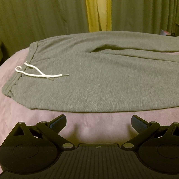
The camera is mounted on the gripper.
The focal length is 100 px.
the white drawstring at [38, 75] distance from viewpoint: 29.2 cm.
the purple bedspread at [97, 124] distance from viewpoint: 19.5 cm.
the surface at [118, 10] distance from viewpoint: 91.4 cm.
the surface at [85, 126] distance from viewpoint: 19.6 cm.
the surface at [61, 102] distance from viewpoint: 23.2 cm.
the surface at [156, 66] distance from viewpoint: 27.0 cm.
